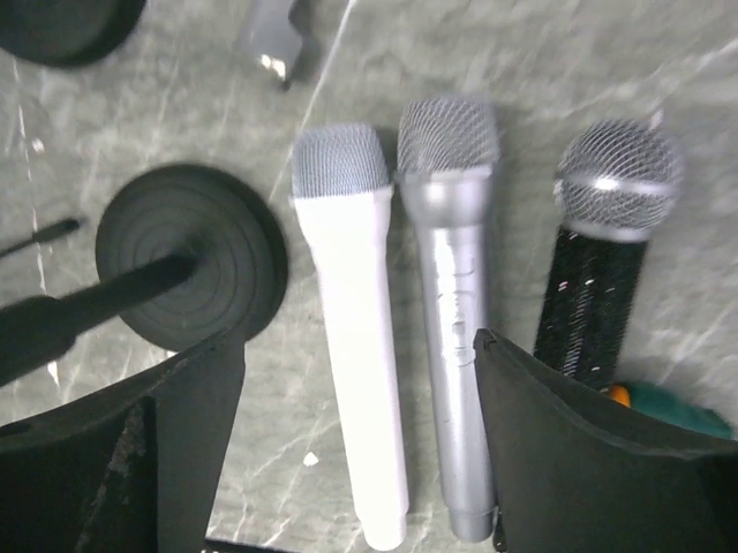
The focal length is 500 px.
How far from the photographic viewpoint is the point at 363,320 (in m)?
0.242

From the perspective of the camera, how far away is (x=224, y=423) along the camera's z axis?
132 millimetres

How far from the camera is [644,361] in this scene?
26.0 cm

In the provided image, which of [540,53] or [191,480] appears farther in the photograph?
[540,53]

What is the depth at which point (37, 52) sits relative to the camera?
26.1cm

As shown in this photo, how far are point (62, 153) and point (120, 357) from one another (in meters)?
0.126

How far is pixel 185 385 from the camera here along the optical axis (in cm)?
10.5

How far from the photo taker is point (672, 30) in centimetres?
22.1

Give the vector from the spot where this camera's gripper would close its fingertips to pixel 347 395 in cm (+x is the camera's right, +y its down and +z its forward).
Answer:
(-0.7, 4.3, 10.7)

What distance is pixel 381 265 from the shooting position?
23.9 centimetres

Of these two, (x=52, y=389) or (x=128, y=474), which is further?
(x=52, y=389)

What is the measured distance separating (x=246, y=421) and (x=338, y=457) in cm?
6.1

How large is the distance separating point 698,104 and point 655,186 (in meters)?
0.066

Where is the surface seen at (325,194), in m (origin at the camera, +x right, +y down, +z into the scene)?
(-0.019, -0.036, 0.220)

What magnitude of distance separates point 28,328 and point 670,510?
0.602 feet

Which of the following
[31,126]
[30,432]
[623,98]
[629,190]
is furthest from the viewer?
[31,126]

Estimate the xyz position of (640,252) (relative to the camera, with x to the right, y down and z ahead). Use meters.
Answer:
(0.116, -0.010, 0.211)

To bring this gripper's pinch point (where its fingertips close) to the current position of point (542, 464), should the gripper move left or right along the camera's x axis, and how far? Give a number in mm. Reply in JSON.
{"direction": "right", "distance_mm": 34}

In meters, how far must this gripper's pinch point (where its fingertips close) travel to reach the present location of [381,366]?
0.106

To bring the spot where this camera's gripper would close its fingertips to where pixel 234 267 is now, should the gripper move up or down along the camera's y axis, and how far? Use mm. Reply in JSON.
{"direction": "up", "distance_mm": 23}

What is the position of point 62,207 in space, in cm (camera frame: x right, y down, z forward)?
(-18.1, -4.0, 29.5)

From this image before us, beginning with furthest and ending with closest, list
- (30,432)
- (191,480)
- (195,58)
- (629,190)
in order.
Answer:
(195,58) > (629,190) > (191,480) > (30,432)

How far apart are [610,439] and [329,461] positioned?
0.265 m

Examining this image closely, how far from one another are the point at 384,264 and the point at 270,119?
99 millimetres

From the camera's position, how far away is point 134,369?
1.038 feet

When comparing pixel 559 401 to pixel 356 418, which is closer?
pixel 559 401

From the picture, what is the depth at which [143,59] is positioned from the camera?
0.870ft
